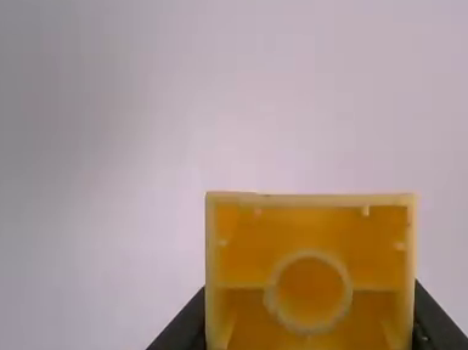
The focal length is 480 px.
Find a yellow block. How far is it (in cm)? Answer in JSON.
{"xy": [310, 320], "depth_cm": 6.6}
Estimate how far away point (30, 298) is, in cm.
19.4
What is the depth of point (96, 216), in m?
0.203
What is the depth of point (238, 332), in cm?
6.8
